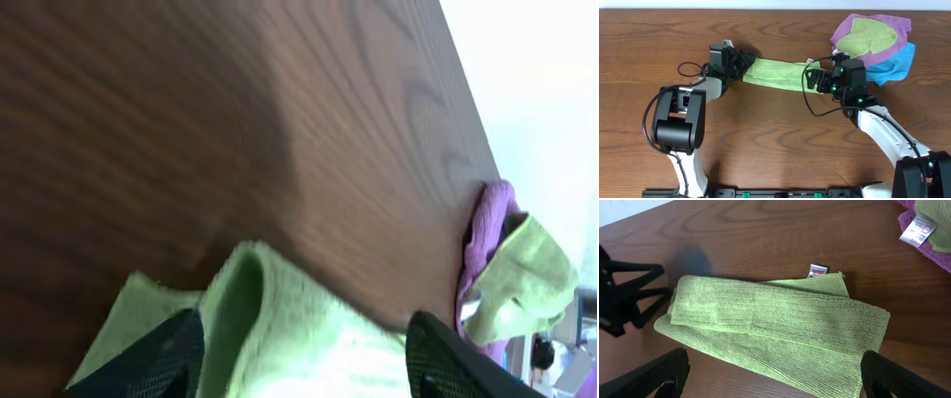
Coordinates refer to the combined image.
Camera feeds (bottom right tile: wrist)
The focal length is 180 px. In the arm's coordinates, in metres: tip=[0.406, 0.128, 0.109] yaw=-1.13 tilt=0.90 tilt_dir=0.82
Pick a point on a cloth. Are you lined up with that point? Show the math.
Cloth: pixel (775, 329)
Going straight down, the gripper lands at: (818, 367)
Error right in the image ≈ -0.044 m
Error up in the image ≈ 0.043 m
Image right, in the arm's axes = (cos(yaw), sin(yaw)) = (cos(-1.13), sin(-1.13)) = (0.427, -0.904)
Image up, in the arm's axes = (-sin(yaw), cos(yaw)) = (0.904, 0.427)
Move = error right × image right + error up × image up = -0.044 × (0.427, -0.904) + 0.043 × (0.904, 0.427) = (0.020, 0.058) m
Goal = tip + move = (0.406, 0.128) + (0.020, 0.058) = (0.426, 0.186) m
Distance to move = √(0.020² + 0.058²) = 0.061 m
Lined up (within 0.02 m)? 0.061 ≥ 0.02, so no
